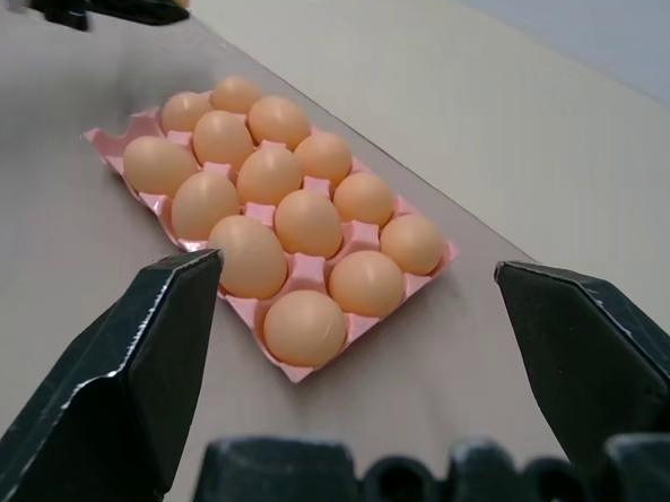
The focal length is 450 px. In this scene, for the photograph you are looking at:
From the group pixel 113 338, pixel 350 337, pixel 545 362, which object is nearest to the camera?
pixel 113 338

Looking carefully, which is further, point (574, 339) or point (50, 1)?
point (50, 1)

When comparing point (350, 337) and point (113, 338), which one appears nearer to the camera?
point (113, 338)

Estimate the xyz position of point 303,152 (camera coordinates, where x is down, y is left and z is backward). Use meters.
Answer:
(-0.068, 0.022, -0.306)

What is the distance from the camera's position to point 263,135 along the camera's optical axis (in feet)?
1.052

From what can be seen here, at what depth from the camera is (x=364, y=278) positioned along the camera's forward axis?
0.794ft

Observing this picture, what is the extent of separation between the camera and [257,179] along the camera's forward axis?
0.281 m

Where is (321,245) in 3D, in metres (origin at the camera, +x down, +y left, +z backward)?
(-0.003, 0.008, -0.259)

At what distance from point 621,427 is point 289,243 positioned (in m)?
0.207

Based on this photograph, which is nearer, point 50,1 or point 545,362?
point 545,362

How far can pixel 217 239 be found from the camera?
9.53 inches

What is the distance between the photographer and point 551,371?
8.2 centimetres

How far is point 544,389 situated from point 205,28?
1.745ft

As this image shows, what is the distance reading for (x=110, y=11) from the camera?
31.4 cm

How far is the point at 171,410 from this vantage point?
0.069 metres

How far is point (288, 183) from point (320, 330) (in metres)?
0.108

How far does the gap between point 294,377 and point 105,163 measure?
0.234 m

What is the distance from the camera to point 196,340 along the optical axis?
8.2 centimetres

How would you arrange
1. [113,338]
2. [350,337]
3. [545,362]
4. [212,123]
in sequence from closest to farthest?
[113,338] → [545,362] → [350,337] → [212,123]

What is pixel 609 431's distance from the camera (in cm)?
6.7

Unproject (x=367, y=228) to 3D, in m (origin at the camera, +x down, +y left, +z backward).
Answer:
(-0.014, -0.020, -0.276)

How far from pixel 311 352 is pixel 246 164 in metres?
0.135

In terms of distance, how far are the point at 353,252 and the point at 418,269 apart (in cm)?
3.9
